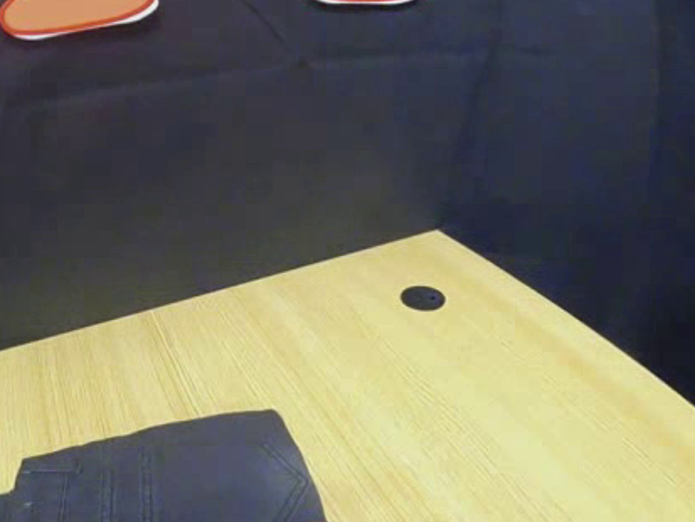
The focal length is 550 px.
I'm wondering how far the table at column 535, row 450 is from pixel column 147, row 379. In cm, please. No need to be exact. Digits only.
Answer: 39
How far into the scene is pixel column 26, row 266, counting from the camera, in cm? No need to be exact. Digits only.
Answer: 51
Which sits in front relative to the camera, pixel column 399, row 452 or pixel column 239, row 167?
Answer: pixel column 399, row 452
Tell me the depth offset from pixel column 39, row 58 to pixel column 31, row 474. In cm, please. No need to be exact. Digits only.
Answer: -6
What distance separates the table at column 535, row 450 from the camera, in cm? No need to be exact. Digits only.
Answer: 45
